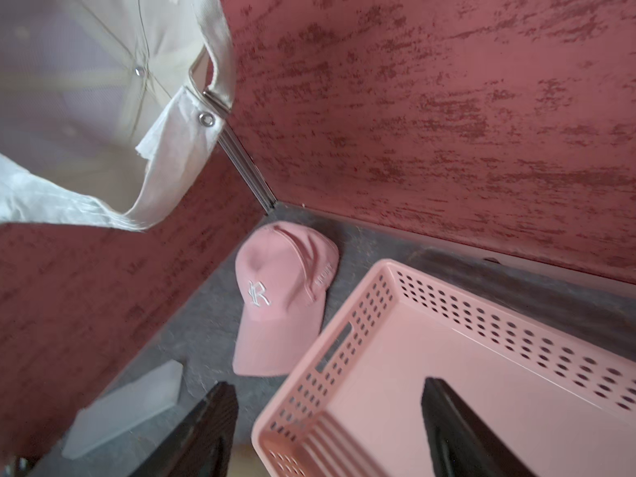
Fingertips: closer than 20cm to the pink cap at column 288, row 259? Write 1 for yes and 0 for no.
0
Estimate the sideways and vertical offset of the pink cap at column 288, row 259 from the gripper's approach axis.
Left: 2.5in, down: 5.5in.
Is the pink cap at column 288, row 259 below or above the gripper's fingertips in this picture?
Above.
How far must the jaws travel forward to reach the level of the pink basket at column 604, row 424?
3.7in.
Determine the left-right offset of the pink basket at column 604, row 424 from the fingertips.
Right: 9.9in.
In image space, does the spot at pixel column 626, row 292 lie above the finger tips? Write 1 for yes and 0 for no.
1.
